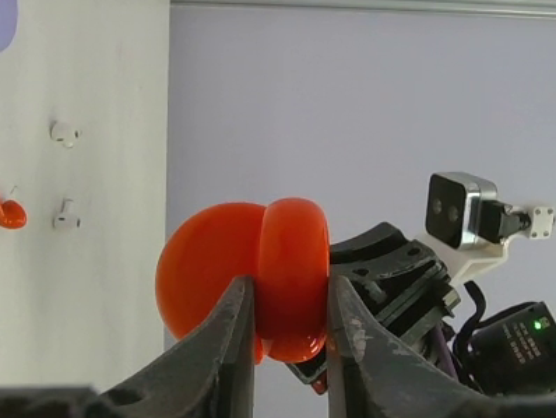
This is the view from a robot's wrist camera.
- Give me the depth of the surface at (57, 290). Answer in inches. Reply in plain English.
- The surface at (57, 290) sits 14.8 inches from the camera.
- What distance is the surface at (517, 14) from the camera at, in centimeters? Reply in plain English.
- From the viewpoint of this photo, the surface at (517, 14) is 90.5 centimeters away.
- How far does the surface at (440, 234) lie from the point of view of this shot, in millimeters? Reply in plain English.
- The surface at (440, 234) lies at roughly 336 millimeters from the camera.
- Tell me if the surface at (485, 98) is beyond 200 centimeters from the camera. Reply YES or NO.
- NO
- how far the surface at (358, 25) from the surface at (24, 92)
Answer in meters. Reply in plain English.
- Straight-line distance, the surface at (358, 25) to the surface at (24, 92): 0.680 meters.
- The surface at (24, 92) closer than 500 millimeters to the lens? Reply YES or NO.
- YES
